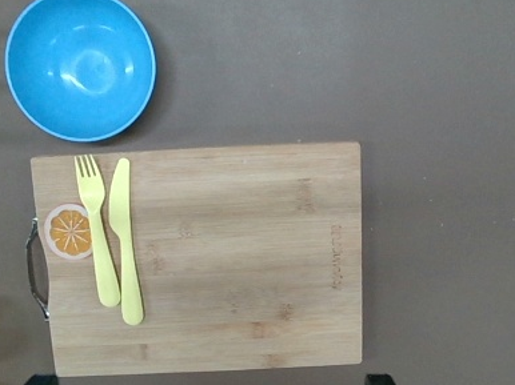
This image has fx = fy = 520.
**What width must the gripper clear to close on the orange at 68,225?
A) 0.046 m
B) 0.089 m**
A) 0.046 m

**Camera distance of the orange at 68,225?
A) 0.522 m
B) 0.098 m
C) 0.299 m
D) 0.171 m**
A) 0.522 m

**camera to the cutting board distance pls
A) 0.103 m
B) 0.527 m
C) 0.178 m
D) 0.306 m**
B) 0.527 m

